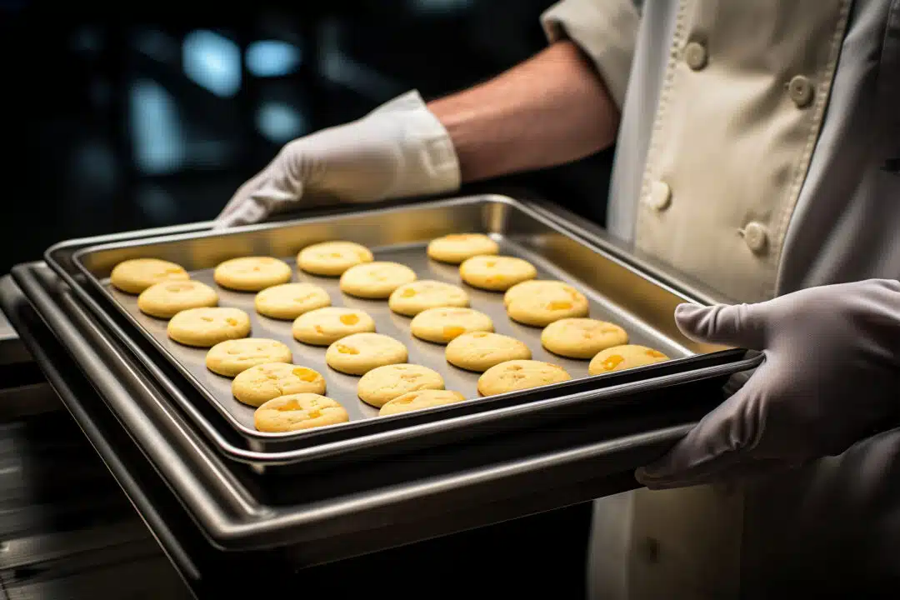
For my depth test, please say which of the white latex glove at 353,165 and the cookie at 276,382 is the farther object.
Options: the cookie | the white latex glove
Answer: the white latex glove
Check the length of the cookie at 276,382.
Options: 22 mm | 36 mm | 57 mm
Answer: 57 mm
